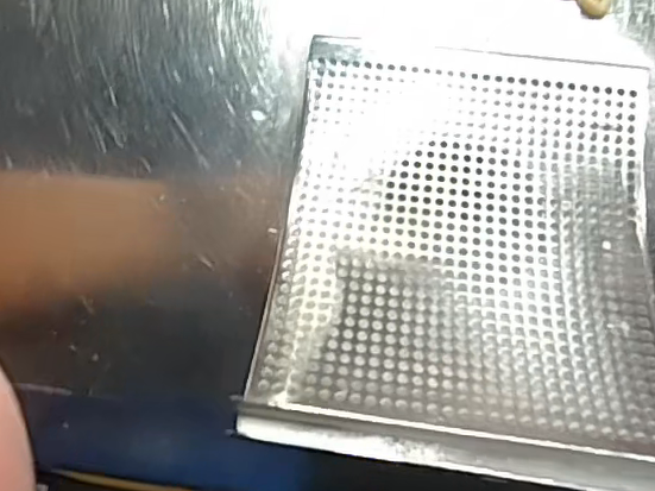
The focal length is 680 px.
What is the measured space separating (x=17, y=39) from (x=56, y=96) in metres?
0.023

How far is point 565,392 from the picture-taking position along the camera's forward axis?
16.5cm

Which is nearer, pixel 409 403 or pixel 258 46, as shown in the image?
pixel 409 403

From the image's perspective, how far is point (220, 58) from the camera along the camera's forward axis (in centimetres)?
20.5

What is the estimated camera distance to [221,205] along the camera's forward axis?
0.212 m

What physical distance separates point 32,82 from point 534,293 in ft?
0.539

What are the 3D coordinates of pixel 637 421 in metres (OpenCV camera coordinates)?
(0.069, 0.038, 0.161)

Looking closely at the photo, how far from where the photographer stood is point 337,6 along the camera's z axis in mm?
200

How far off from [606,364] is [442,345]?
0.039m

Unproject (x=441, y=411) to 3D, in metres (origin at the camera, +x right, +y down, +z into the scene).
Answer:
(0.025, 0.036, 0.161)

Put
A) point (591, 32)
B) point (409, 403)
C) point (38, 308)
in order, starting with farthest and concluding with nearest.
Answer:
point (38, 308)
point (591, 32)
point (409, 403)

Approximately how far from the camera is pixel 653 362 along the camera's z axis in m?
0.171

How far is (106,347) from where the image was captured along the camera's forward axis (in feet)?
0.727

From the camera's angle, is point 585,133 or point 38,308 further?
point 38,308

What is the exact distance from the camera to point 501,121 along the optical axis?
0.205m

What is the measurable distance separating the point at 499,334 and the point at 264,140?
0.089m

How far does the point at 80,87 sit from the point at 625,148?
0.166 m

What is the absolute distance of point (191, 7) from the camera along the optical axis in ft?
0.668

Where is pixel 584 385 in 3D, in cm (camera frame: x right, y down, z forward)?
(6.0, 3.1, 16.7)

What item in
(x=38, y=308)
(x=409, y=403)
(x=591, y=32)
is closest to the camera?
(x=409, y=403)

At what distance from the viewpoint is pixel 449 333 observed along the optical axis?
0.575 feet

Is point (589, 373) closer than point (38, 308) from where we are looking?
Yes

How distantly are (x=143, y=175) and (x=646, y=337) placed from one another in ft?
0.489
